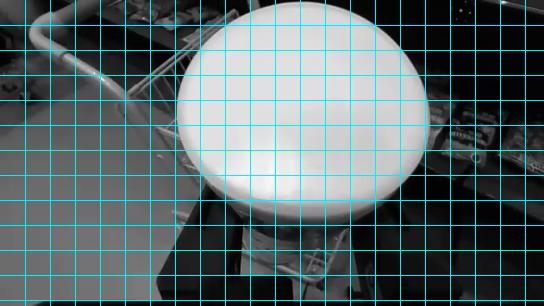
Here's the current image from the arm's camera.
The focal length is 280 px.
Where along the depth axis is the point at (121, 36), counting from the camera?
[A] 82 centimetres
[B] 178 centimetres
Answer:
[B] 178 centimetres
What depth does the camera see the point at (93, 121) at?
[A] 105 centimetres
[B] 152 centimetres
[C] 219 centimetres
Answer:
[B] 152 centimetres
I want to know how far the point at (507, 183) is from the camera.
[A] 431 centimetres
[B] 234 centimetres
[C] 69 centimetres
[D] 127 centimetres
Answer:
[C] 69 centimetres
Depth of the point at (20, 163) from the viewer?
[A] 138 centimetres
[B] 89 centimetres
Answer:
[A] 138 centimetres
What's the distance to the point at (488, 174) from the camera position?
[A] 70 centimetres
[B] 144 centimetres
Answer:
[A] 70 centimetres
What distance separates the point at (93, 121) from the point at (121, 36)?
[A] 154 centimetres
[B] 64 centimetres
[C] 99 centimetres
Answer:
[B] 64 centimetres
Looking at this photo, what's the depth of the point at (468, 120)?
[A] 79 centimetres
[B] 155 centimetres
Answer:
[A] 79 centimetres
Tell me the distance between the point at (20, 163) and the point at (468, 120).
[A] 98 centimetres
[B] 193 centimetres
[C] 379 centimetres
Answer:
[B] 193 centimetres
